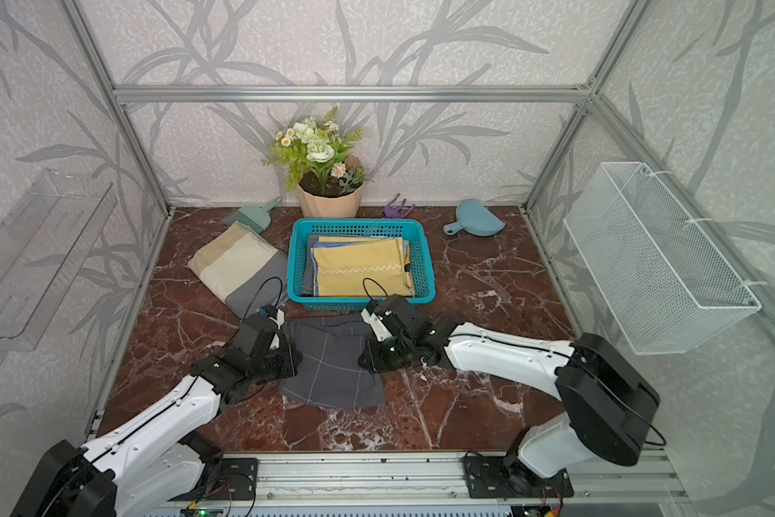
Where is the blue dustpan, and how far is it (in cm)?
(472, 216), 120.2 cm
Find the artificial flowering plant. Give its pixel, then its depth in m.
(313, 153), 0.914 m
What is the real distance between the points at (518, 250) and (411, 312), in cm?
60.0
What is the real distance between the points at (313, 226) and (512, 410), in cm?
64.5
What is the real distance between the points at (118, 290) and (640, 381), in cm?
109.7
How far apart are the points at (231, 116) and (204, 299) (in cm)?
49.5
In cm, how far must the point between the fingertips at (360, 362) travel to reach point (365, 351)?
5.1
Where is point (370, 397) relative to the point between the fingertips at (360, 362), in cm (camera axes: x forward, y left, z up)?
-5.0, -1.7, -5.6
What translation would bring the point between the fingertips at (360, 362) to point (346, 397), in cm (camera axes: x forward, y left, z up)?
-4.1, 3.4, -6.0
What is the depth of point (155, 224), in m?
1.241
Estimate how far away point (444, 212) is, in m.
1.224
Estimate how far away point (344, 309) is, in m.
0.982
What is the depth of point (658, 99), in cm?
79.7
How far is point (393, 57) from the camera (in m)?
0.922
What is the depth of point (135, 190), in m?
1.118
